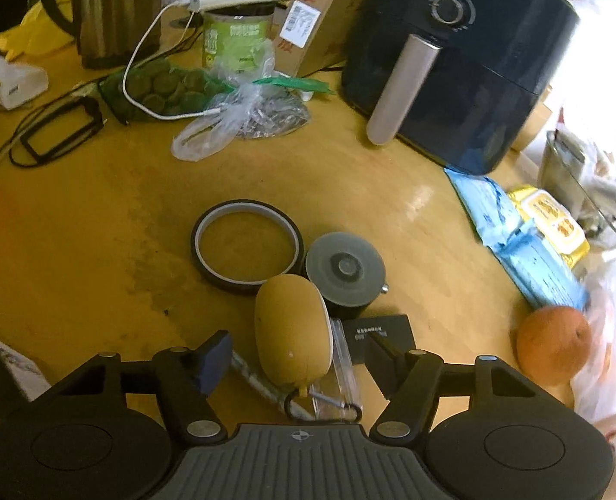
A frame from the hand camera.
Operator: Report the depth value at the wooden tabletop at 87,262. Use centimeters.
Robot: Depth: 22.0cm.
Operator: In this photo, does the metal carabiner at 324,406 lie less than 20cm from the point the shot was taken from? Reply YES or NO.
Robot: YES
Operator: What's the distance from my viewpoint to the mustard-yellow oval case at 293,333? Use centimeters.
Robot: Roughly 17.4cm.
